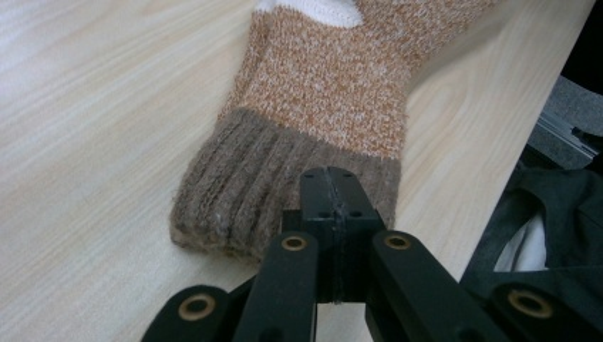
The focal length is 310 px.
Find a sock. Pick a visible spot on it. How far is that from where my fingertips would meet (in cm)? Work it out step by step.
Where the fingertips would meet: at (329, 188), depth ~ 11.2 cm
Sock: at (317, 117), depth ~ 16.3 cm
Forward = object depth - fingertip depth = 16.3 - 11.2 = 5.1 cm
Right of the fingertips ~ -0.1 cm
Down from the fingertips ~ -3.5 cm
Total distance = sqrt(forward**2 + right**2 + down**2) = sqrt(5.1**2 + (-0.1)**2 + (-3.5)**2) = 6.2 cm
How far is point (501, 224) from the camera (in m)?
0.29
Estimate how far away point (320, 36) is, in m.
0.19
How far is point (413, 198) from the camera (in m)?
0.17
